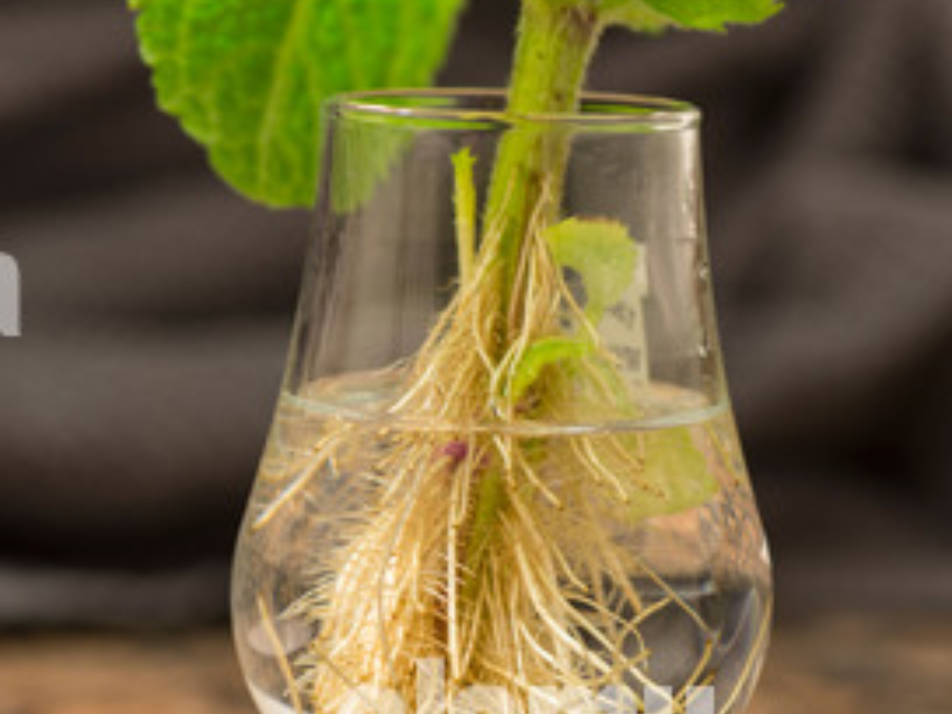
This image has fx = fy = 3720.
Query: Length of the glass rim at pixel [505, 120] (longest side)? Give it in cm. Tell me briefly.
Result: I'd say 4.4 cm.
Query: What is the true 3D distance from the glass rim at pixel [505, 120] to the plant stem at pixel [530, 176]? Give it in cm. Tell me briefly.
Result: The distance is about 0.7 cm.
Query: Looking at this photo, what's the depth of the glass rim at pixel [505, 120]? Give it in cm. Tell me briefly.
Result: Estimated at 42.7 cm.
